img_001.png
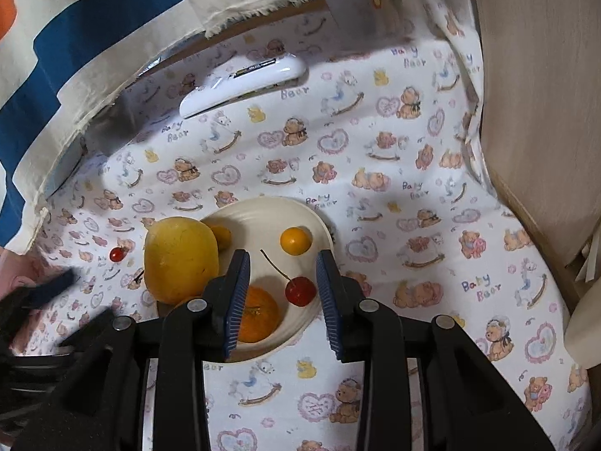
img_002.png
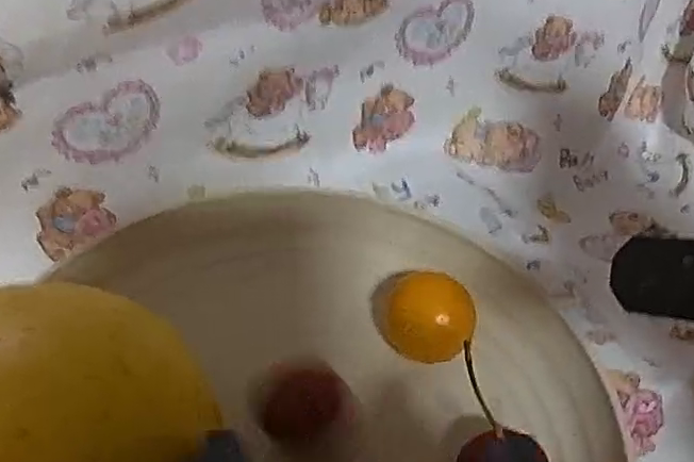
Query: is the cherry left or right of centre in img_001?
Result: Left
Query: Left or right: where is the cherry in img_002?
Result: Right
